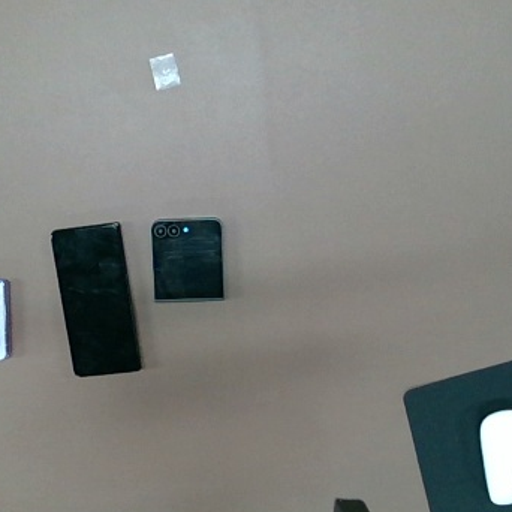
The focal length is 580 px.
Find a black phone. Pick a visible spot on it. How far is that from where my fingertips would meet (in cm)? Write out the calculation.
Where the fingertips would meet: at (164, 511), depth ≈ 16.4 cm
Black phone: at (87, 252), depth ≈ 58.8 cm
Ahead = object depth − fingertip depth = 58.8 − 16.4 = 42.4 cm
Right of the fingertips ≈ -10.4 cm
Down from the fingertips ≈ -10.3 cm
Total distance = √(ahead² + right² + down²) = √(42.4² + (-10.4)² + (-10.3)²) = 44.9 cm
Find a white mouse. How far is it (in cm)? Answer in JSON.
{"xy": [506, 431], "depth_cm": 61.2}
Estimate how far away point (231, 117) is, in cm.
56.4
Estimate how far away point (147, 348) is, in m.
0.617
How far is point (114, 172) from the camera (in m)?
0.579
